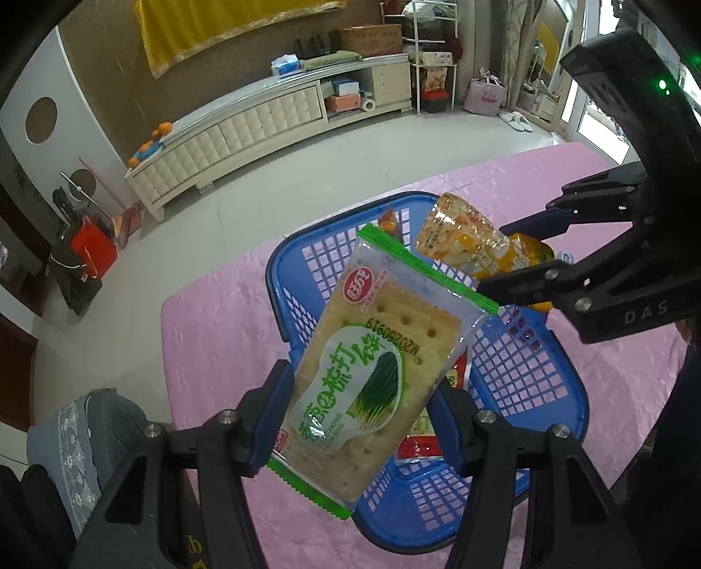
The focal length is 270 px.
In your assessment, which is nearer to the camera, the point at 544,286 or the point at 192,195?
the point at 544,286

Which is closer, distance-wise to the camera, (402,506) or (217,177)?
(402,506)

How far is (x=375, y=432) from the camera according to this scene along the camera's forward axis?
0.274 ft

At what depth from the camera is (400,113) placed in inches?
55.59

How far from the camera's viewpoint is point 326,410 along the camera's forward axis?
0.290 ft

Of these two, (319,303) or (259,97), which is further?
(259,97)

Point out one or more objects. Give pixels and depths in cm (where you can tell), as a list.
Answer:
- pouch [465, 240]: 13.2 cm
- red packet [421, 442]
- green-edged cracker packet [377, 371]: 8.7 cm
- blue plastic basket [543, 381]

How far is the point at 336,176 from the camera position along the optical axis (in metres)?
1.128

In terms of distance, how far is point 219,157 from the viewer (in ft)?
3.738

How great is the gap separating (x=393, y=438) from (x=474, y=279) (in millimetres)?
96

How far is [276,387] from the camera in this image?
8.3 cm

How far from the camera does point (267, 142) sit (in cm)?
120.5

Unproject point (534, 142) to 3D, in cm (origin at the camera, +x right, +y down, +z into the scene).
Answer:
(113.9, -95.8, 121.2)

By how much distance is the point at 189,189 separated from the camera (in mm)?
1290

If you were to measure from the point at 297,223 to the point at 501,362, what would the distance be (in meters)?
0.936

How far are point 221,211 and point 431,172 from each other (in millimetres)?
990

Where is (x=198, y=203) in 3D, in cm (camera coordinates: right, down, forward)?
(-82.4, -47.5, 119.6)

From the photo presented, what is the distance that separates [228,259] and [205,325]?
2.418ft
